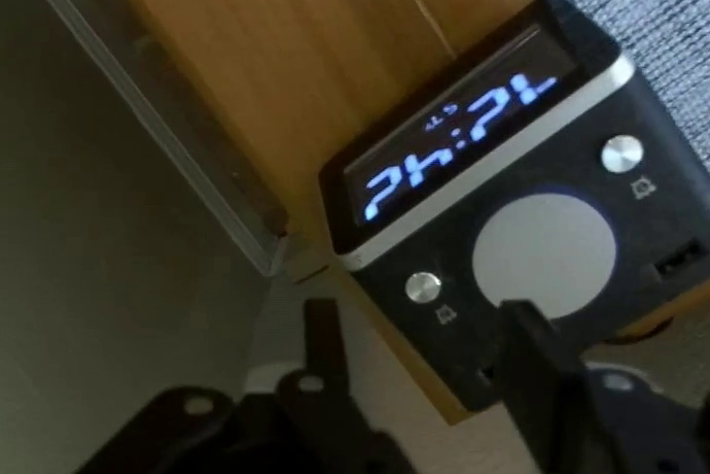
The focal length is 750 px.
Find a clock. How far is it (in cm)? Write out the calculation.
Pixel: (526, 188)
Opposite edges: (373, 308), (667, 110)
Span in the image = sqrt((667 - 373)^2 + (308 - 110)^2) = 354 px
Physical span ≈ 9.7 cm
Distance from the camera = focal length * physical span / span in the image = 750 * 9.7 / 354 = 20.6 cm
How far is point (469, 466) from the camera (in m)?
0.42
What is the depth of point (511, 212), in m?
0.21
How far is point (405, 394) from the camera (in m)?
0.52
